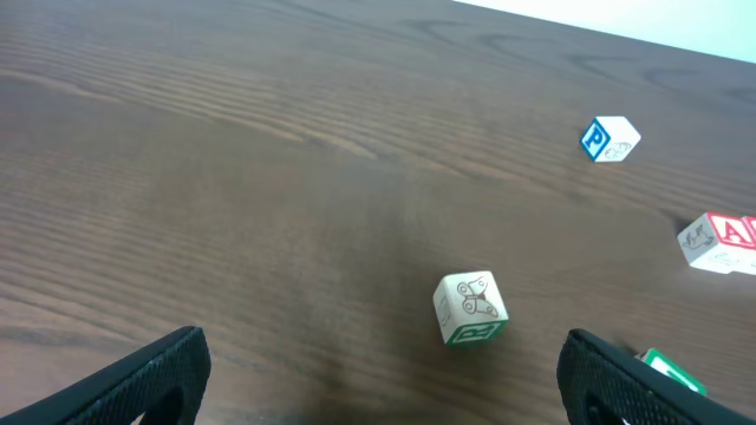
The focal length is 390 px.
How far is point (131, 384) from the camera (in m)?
0.068
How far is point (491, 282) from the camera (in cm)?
21.7
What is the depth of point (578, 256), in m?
0.276
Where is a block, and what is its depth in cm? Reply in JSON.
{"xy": [470, 312], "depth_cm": 20.4}
